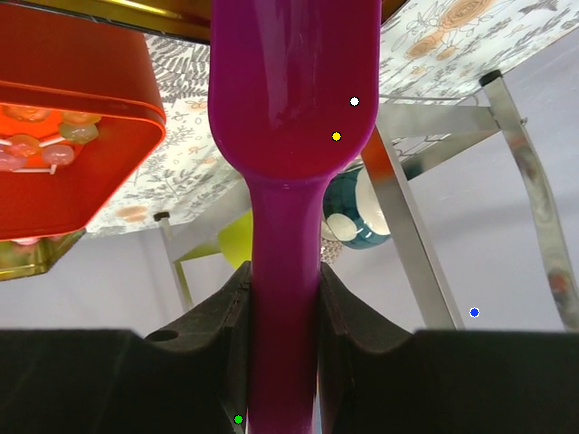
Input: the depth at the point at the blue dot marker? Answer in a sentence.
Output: Judging by eye, the point at the blue dot marker is 54.7 cm from the camera.
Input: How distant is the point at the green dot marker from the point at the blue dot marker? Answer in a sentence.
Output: The distance from the point at the blue dot marker to the point at the green dot marker is 55.6 cm.
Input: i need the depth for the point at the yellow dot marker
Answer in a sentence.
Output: The point at the yellow dot marker has a depth from the camera of 9.8 cm.
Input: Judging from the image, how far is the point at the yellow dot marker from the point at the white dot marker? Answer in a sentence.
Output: The estimated distance from the point at the white dot marker to the point at the yellow dot marker is 1.1 cm.
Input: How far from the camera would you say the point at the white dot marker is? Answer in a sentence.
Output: The camera sees the point at the white dot marker at a depth of 9.7 cm.
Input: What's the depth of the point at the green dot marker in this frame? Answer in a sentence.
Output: The z-distance from the camera to the point at the green dot marker is 8.7 cm.
